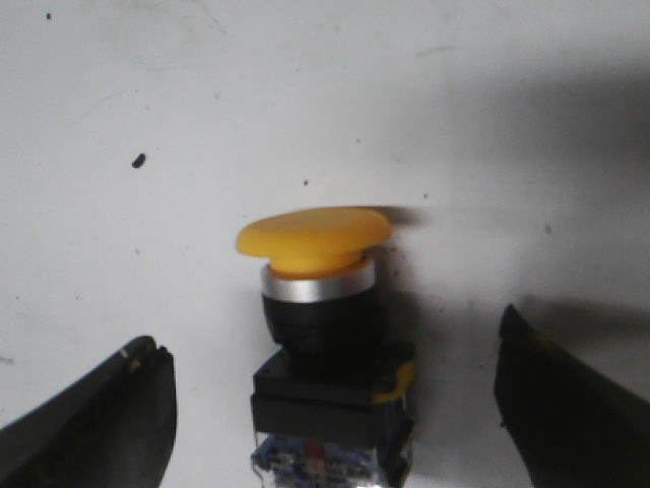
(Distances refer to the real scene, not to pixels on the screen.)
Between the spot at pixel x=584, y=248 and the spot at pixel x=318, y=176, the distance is 2.8 inches.
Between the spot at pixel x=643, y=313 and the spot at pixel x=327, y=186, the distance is 3.3 inches.
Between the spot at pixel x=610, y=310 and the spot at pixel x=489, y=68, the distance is 2.5 inches.
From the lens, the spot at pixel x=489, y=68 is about 4.7 inches away.
